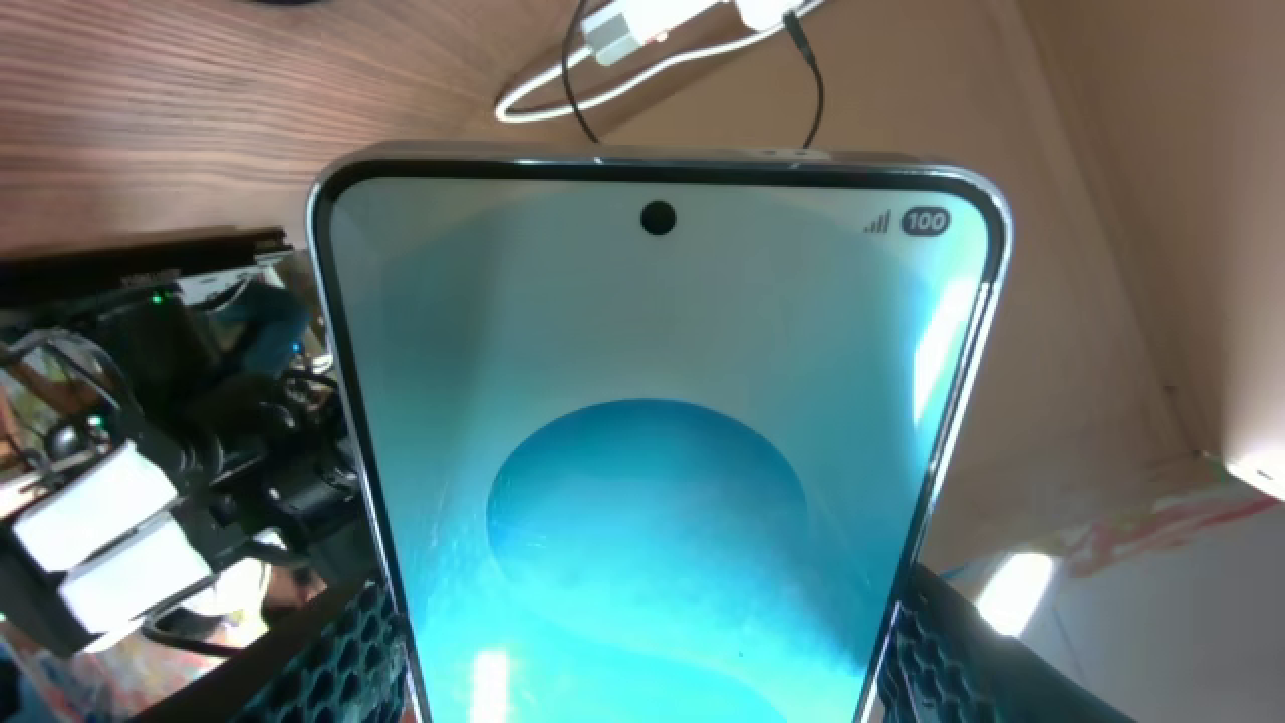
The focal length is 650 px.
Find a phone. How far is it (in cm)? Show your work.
Position in the image: (657, 334)
Opposite edges: (356, 433), (954, 433)
Apparent span = 954 - 356 = 598 px
Real span ~ 7.0 cm
Depth = focal length * real span / apparent span = 650 * 7.0 / 598 = 7.6 cm
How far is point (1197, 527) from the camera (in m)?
0.846
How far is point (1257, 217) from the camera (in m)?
0.551
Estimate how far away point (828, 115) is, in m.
0.798
